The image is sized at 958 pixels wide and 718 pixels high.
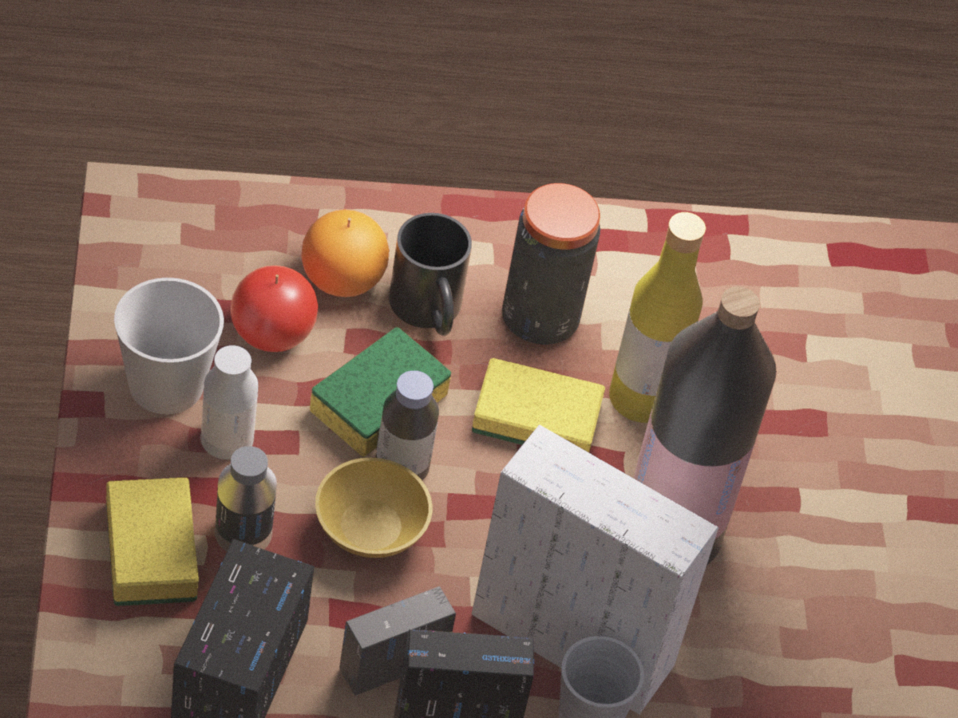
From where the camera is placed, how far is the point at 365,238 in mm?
2427

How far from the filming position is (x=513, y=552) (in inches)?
85.89

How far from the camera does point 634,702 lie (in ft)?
7.305

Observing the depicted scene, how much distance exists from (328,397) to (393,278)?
145 millimetres

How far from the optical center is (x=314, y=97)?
3.481 metres

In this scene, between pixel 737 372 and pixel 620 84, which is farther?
pixel 620 84

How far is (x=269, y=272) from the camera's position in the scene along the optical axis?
2.392 m

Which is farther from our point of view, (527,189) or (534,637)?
(527,189)

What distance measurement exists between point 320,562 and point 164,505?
0.138 m

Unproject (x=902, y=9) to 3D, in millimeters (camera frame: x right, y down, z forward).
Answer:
(573, -474, 3709)

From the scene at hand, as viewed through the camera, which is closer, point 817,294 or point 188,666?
point 188,666

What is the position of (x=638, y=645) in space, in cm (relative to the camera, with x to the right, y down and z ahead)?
(12.6, 22.7, 217.0)

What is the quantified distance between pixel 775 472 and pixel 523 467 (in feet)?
1.184

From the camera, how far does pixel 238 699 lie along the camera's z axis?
2128mm

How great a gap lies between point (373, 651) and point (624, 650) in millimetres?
199

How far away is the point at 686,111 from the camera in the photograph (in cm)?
354.2

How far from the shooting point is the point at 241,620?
2.151 m
